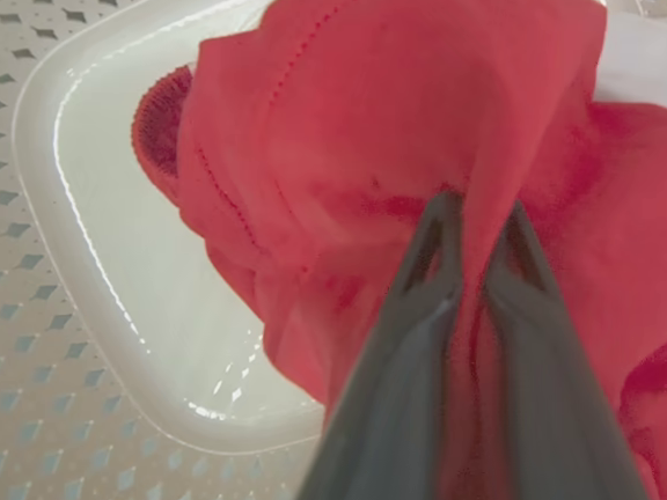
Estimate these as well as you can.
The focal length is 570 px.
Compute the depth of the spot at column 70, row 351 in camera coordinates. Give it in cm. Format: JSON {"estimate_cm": 23.9}
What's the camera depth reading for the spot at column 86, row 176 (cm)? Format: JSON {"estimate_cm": 25.2}
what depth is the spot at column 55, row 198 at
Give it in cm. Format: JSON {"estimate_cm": 24.5}
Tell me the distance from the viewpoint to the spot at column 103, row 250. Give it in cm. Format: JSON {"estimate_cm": 25.6}
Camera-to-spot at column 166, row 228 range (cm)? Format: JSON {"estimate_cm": 26.2}
